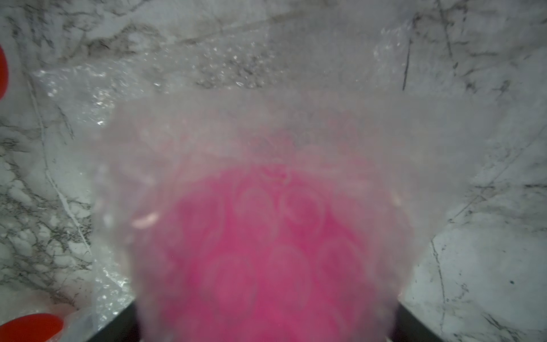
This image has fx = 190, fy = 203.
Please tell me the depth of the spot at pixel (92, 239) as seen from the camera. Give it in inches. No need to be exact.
9 inches.
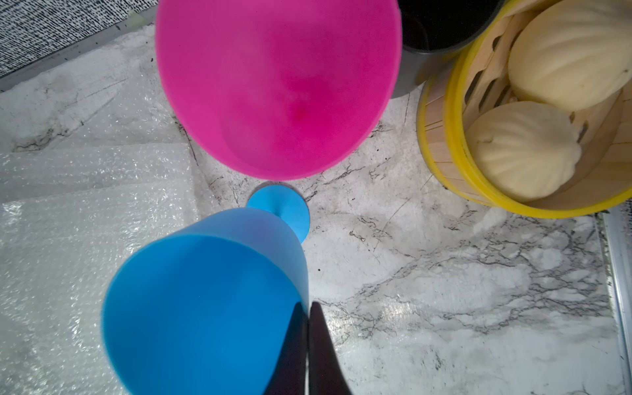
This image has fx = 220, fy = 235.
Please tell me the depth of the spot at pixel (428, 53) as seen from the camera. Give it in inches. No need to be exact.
5 inches.
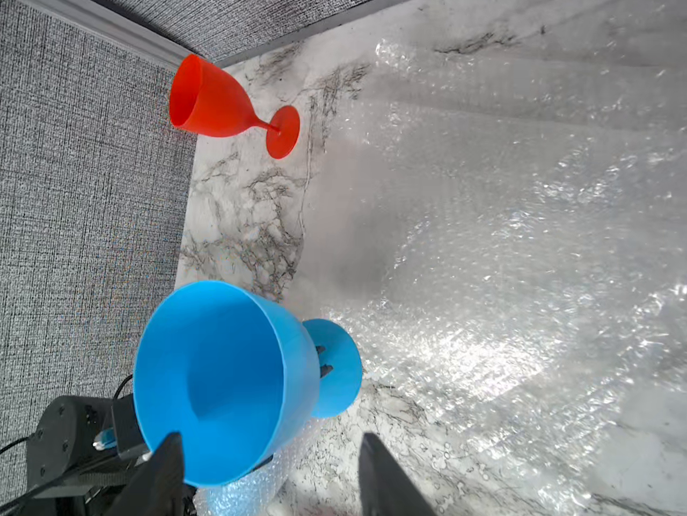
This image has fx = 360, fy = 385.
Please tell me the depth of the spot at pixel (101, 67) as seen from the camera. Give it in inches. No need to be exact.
24 inches.
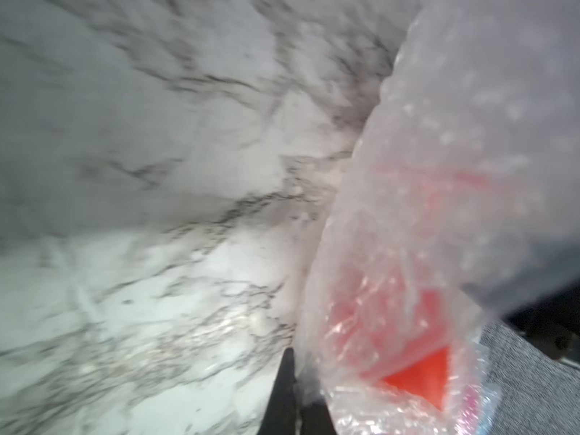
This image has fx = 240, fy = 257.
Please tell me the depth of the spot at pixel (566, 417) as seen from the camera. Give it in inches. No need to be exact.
20 inches.
